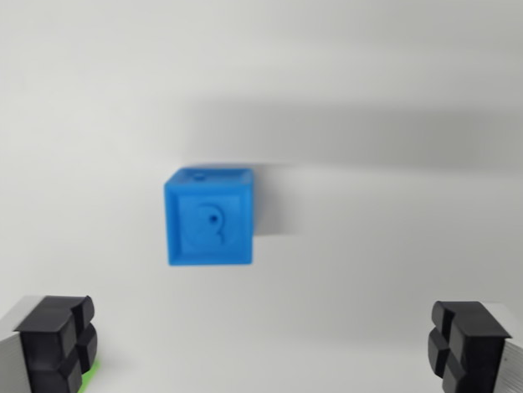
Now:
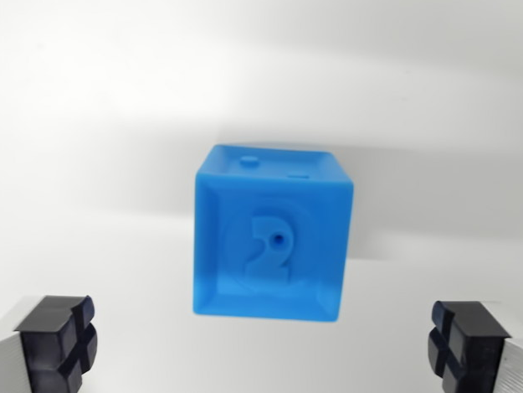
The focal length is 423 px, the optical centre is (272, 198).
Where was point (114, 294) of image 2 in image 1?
[122, 268]
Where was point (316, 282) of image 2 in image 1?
[238, 242]
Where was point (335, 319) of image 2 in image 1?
[250, 262]
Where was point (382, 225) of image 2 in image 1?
[288, 212]
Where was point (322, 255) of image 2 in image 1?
[239, 226]
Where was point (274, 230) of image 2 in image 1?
[211, 214]
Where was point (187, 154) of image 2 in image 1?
[163, 176]
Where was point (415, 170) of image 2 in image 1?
[303, 176]
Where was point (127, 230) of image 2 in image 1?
[129, 226]
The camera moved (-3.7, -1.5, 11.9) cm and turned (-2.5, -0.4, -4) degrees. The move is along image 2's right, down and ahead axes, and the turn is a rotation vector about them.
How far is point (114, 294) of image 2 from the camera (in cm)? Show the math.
Match in image 1: (122, 268)
Lens distortion: small
Corrected for the turn = (122, 268) rotated by (2.5, 0.4, 4) degrees = (122, 239)
Parallax in y = 239 − 294 = -55 px
Pixels from centre = 239 − 198 = 41 px
Depth = (focal length × move down − pixels from centre × move ahead) / parallax = (423 × (-1.5) − 41 × 11.9) / (-55) = (-634.5 − 487.9) / (-55) = -1122.4 / (-55) = 20.4 cm
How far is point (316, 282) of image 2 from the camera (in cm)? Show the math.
Match in image 1: (238, 242)
Lens distortion: small
Corrected for the turn = (238, 242) rotated by (2.5, 0.4, 4) degrees = (239, 221)
Parallax in x = 239 − 316 = -77 px
Pixels from centre = 239 − 272 = -33 px
Depth = (focal length × move right − pixels from centre × move ahead) / parallax = (423 × (-3.7) − (-33) × 11.9) / (-77) = (-1565.1 − (-392.7)) / (-77) = -1172.4 / (-77) = 15.2 cm
